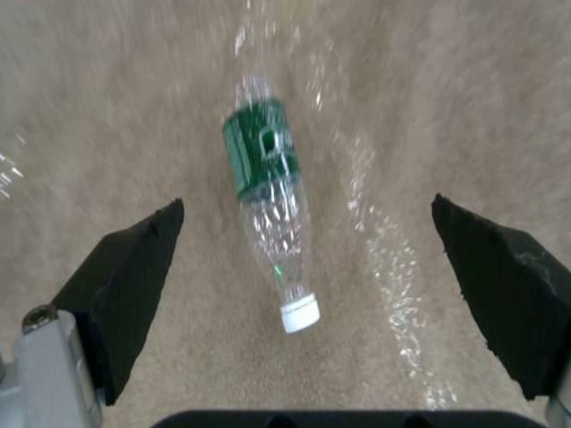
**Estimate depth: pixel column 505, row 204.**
Looks like 28.8 centimeters.

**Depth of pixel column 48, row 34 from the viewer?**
35.2 centimeters from the camera.

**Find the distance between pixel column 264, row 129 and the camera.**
The depth is 25.7 centimeters.

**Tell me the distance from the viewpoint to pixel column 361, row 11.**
The depth is 32.4 centimeters.

